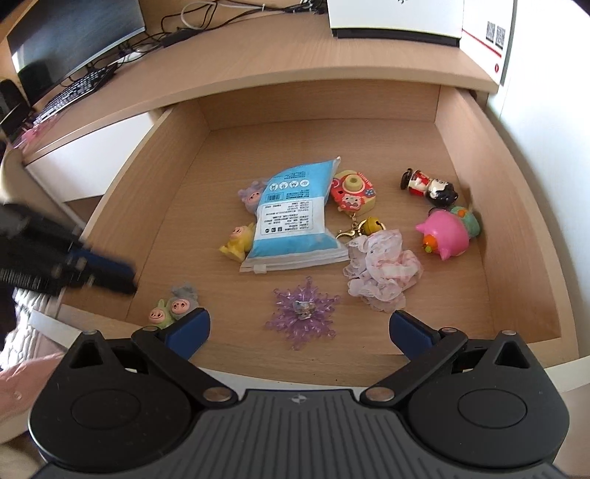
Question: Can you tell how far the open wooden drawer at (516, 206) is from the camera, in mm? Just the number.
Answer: 190

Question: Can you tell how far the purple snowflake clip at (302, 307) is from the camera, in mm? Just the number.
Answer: 283

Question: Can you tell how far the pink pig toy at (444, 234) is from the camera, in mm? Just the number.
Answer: 261

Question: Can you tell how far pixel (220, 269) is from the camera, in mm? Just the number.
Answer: 329

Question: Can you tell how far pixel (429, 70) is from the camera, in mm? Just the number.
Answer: 265

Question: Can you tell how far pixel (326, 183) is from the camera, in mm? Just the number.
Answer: 321

